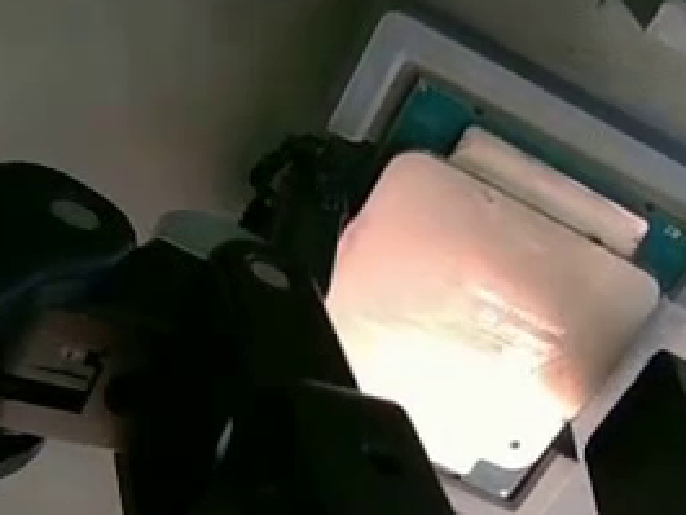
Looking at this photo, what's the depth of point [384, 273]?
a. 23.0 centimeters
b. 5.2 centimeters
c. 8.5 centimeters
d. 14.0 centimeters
d
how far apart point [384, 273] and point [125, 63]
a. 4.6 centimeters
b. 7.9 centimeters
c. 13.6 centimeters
a
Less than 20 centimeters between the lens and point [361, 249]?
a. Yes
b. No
a
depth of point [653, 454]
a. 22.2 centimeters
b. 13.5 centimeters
b
